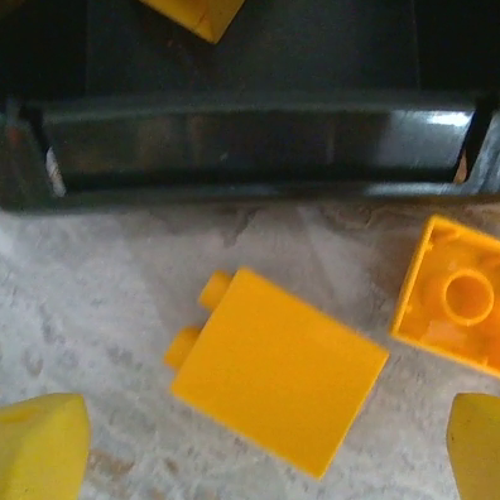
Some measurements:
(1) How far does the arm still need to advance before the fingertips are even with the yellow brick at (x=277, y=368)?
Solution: about 1.6 centimeters
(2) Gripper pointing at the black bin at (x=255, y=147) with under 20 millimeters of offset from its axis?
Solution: nope
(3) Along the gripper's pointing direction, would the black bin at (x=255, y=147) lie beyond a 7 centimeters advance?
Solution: nope
